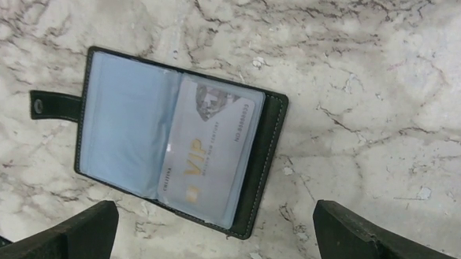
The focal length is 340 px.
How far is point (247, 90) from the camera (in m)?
0.216
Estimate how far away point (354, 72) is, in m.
0.205
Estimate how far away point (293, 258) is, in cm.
23.7
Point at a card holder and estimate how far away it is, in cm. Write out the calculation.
Pixel: (179, 127)
Endpoints: (132, 193), (169, 65)
Size in the image = sqrt((169 - 132)^2 + (193 - 65)^2) = 133 px
Actual size: about 9.8 cm
Distance from the camera = focal length * actual size / size in the image = 340 * 9.8 / 133 = 25.1 cm
